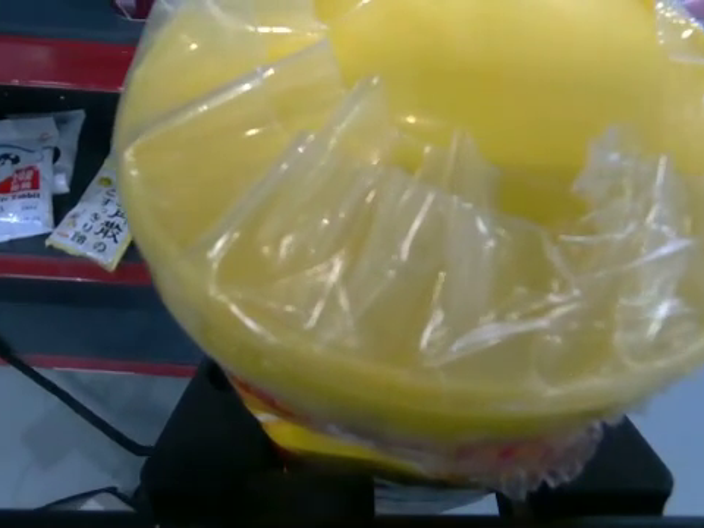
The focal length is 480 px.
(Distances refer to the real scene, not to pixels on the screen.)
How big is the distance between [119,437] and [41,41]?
916 mm

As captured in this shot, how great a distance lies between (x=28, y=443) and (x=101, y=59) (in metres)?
1.01

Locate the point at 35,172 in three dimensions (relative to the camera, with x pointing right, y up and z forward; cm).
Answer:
(-52.5, 15.2, 78.4)

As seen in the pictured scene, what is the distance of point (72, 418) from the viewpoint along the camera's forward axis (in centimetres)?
107.9

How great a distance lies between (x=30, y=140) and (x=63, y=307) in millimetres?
476

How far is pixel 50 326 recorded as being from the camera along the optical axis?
1.11 metres

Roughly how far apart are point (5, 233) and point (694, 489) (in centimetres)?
141.9

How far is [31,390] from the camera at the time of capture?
1.10 meters

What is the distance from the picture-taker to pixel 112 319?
3.692 ft

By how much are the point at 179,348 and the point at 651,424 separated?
1.07 meters

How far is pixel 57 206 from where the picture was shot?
79.8 cm

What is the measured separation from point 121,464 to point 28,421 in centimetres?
24.1

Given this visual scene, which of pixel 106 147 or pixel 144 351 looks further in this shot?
pixel 144 351

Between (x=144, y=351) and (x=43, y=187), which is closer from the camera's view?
(x=43, y=187)

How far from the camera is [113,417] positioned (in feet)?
3.54

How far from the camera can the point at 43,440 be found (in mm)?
1058

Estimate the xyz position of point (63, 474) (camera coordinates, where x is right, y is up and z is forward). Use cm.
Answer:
(-63.1, -46.2, 103.3)

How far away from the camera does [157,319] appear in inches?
44.27

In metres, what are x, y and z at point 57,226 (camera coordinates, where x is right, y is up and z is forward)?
(-0.473, 0.060, 0.760)

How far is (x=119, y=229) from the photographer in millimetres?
758

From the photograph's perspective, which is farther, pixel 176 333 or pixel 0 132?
pixel 176 333
